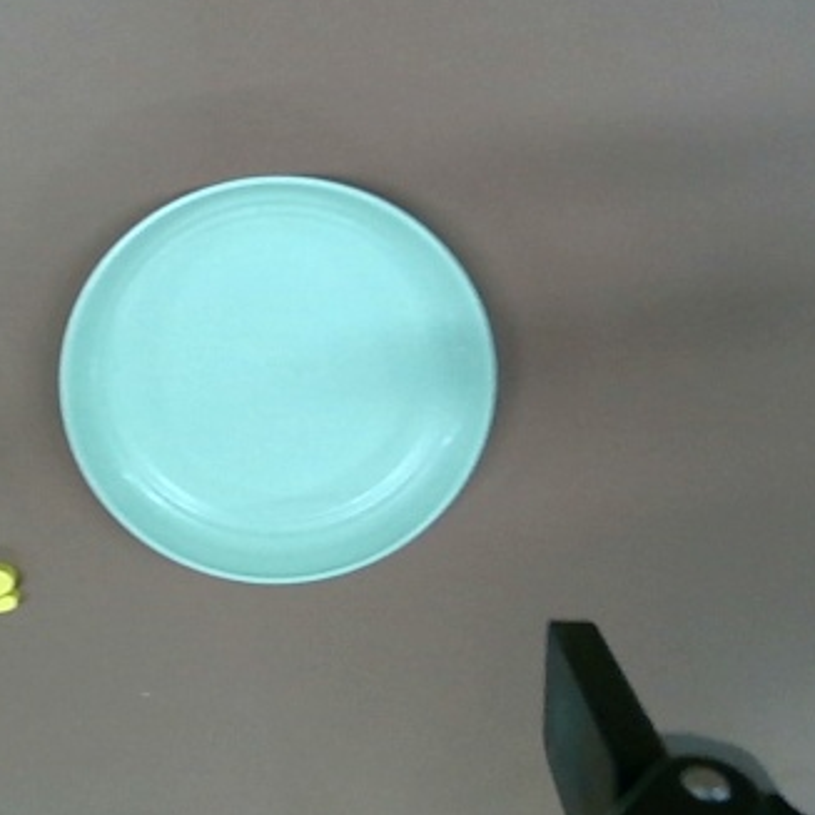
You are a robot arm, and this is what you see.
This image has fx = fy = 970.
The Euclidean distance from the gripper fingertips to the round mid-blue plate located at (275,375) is 29.8 centimetres.
